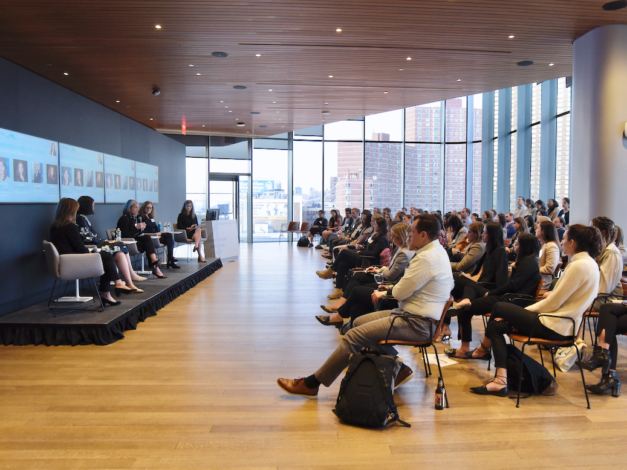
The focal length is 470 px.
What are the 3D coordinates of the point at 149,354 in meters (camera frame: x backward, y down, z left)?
(-4.64, 1.15, 1.57)

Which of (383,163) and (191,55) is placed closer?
(191,55)

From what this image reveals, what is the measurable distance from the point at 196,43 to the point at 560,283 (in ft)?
17.2

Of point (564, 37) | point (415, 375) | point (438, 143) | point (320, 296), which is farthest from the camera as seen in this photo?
point (438, 143)

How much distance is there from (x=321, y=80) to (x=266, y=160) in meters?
9.08

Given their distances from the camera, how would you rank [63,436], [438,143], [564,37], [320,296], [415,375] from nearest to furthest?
[63,436] < [415,375] < [564,37] < [320,296] < [438,143]

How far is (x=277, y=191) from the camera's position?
17459mm

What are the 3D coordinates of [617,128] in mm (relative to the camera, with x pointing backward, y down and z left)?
(-5765, -1348, -3836)

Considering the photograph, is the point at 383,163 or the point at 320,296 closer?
the point at 320,296

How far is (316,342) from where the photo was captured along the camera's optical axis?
194 inches

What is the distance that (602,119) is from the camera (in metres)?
5.80

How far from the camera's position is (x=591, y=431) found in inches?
114

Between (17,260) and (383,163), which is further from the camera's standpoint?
(383,163)

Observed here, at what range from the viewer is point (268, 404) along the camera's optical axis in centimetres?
341

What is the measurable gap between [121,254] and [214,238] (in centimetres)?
454

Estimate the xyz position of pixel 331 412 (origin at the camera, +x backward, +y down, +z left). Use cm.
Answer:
(-327, 122, -12)

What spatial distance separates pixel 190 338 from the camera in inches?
203

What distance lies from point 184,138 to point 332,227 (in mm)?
5911

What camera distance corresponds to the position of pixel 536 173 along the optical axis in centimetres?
1315

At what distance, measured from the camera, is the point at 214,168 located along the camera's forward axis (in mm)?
16789

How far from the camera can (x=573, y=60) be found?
6.08 meters

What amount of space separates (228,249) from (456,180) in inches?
369

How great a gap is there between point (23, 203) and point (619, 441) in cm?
701
